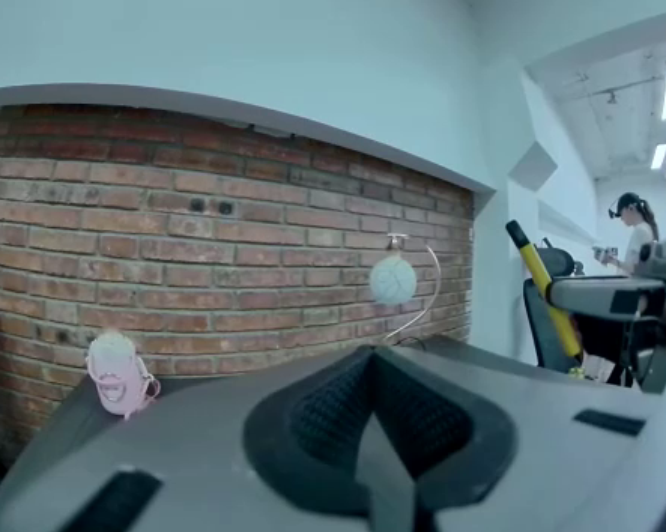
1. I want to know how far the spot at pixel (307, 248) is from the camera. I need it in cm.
Estimated at 65.9 cm.
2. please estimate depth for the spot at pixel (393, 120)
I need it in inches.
About 23.0 in.
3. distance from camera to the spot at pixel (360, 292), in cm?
73.7 cm.
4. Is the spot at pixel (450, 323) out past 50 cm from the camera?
yes
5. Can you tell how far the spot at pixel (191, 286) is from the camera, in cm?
Close to 54.9 cm.
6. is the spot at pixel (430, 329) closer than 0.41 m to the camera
no
